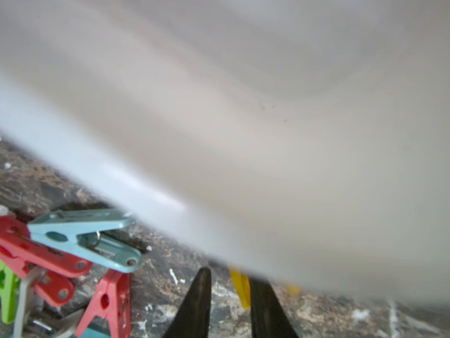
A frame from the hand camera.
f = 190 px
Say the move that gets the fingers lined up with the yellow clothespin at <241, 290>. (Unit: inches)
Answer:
Shift it 0.2 in to the right and 0.0 in down.
